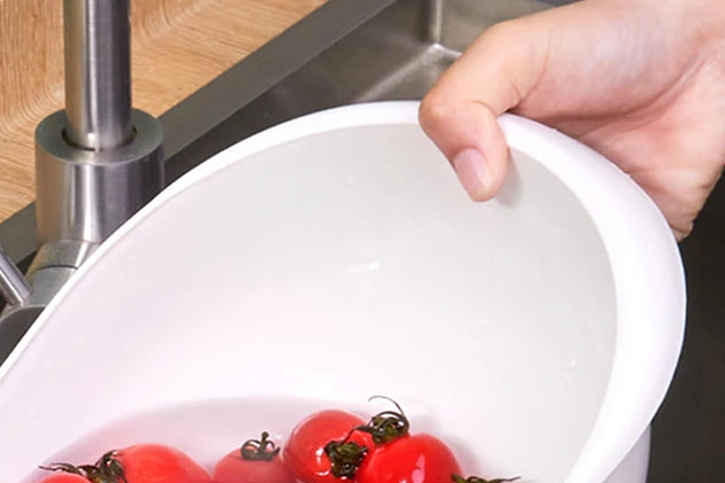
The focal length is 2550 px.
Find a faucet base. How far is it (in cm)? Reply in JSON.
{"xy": [93, 184], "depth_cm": 91.0}
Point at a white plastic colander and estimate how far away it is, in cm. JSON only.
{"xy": [342, 327], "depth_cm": 89.7}
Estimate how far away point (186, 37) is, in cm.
114.8
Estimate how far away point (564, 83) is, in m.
0.92
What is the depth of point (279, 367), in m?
0.90
